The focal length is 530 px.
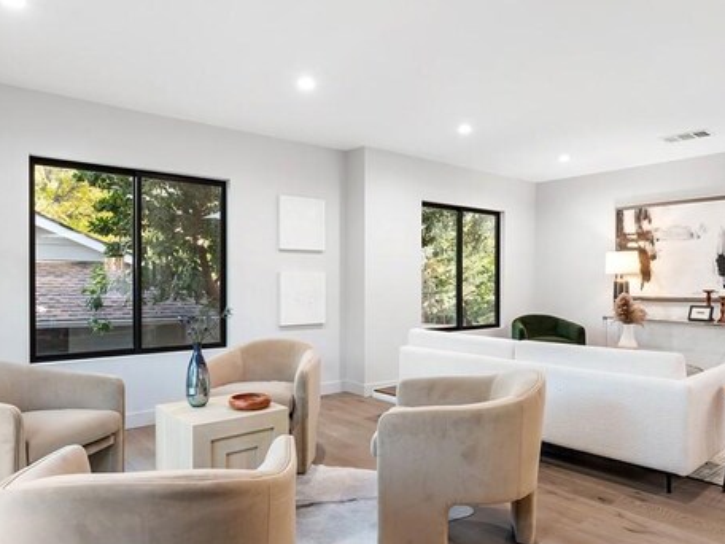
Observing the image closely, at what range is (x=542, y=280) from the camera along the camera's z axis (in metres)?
7.27

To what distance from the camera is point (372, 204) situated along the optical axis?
551 centimetres

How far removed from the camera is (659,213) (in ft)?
19.8

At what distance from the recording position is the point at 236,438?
2.59 m

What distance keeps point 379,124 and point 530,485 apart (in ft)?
11.1

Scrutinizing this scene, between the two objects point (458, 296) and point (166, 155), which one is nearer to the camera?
point (166, 155)

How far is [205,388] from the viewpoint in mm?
2824

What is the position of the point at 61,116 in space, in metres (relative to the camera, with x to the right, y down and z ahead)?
(-2.28, -1.17, 4.09)

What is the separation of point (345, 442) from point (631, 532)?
6.44ft

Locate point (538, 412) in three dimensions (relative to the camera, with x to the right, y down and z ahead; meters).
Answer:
(0.78, 0.63, 2.30)

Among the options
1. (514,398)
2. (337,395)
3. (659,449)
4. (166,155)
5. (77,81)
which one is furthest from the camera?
(337,395)

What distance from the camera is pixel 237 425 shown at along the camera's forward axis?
2587 millimetres

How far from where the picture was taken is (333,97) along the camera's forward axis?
4.06m

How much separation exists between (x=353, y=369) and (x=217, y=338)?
147cm

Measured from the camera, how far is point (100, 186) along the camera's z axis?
4.38 meters

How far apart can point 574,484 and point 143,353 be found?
344cm

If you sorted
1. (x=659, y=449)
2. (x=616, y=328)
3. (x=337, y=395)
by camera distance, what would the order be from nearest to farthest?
(x=659, y=449) → (x=337, y=395) → (x=616, y=328)

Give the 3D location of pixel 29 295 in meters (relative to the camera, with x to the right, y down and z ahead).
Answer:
(-2.45, 0.17, 3.94)

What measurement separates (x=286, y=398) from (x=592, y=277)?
4900 mm

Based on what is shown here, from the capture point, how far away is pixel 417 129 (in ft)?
16.0

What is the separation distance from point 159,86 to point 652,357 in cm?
371

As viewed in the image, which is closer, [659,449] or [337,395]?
[659,449]

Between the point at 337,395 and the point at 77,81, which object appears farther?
the point at 337,395
